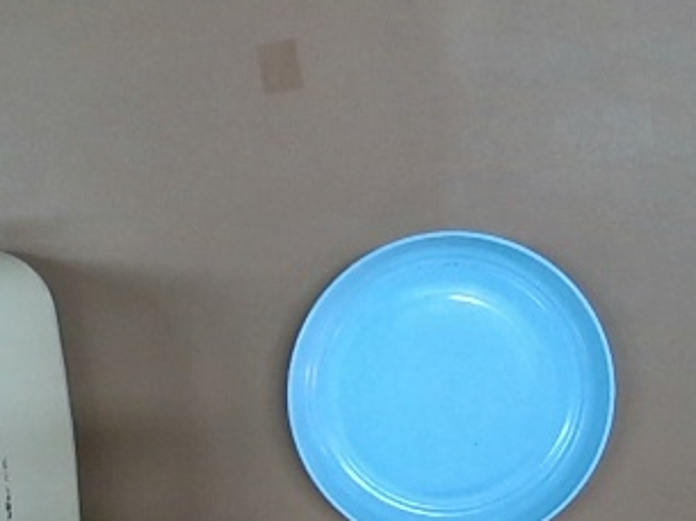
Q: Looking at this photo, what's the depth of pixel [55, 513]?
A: 19.8 in
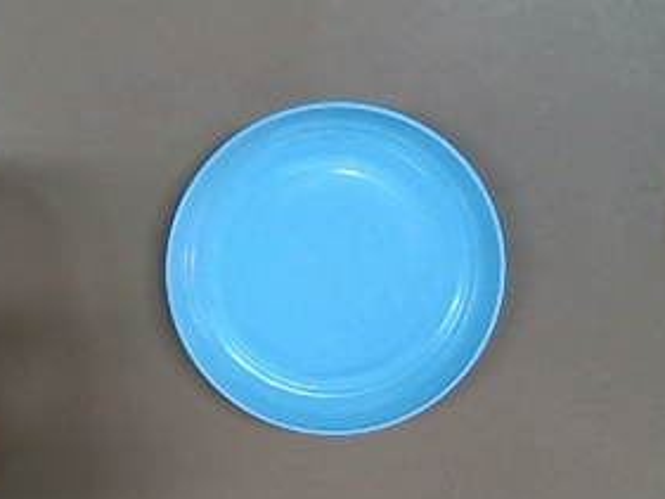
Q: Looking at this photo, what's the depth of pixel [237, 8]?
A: 21.4 in
